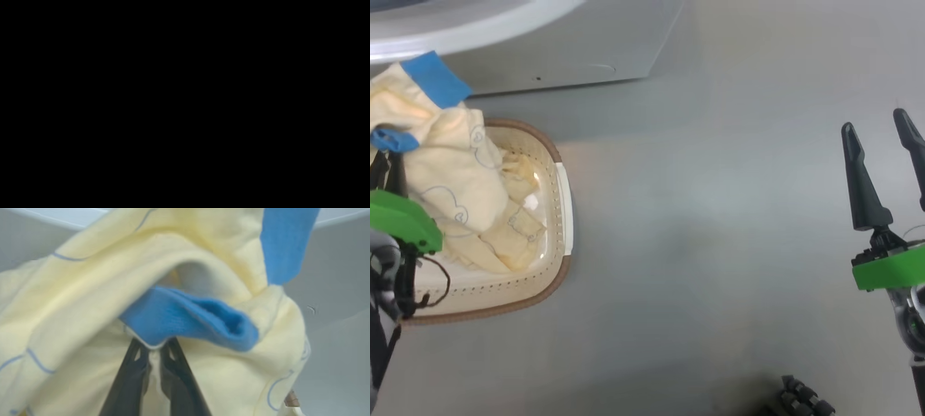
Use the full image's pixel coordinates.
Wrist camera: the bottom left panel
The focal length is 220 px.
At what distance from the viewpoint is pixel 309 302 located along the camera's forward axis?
259mm

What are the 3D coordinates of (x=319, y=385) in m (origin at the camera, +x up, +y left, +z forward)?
(-0.127, -0.230, 0.418)

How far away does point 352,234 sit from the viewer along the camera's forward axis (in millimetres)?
169

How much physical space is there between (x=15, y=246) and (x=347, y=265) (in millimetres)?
271

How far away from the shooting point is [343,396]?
1.390 ft

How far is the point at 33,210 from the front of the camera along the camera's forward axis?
13.4 cm

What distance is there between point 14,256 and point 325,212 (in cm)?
24.2

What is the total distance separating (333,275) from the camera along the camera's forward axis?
0.21 metres

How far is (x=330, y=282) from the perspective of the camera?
0.735 feet

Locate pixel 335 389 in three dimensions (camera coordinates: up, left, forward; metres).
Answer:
(-0.135, -0.259, 0.424)

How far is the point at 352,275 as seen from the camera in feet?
0.69

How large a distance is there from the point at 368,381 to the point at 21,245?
579 millimetres

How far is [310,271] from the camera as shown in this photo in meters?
0.21
